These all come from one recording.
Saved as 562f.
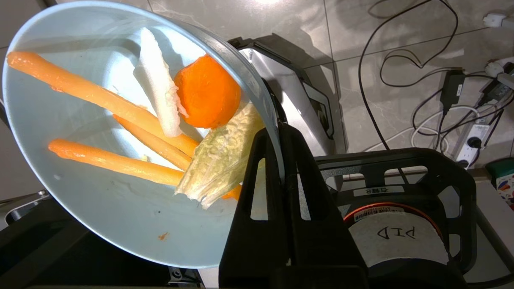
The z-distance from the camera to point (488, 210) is 96.6 cm.
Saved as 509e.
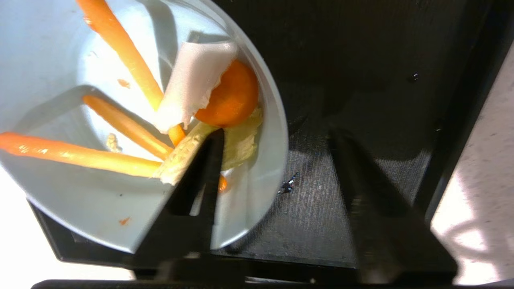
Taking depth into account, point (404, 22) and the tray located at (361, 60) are 2.3 cm apart.
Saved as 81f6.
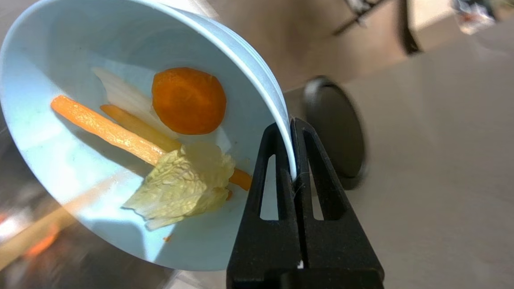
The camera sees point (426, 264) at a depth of 39.2 cm.
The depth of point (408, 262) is 40.8 cm.
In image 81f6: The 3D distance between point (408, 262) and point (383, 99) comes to 42.5 cm.
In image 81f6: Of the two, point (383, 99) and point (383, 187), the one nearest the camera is point (383, 187).
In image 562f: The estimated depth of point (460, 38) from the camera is 87.8 cm.
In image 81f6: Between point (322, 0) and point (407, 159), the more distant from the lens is point (322, 0).
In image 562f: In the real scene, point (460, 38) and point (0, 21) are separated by 147.3 cm, point to point.
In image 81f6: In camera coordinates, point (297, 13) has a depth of 126.7 cm.
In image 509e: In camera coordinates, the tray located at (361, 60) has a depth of 12.0 cm.
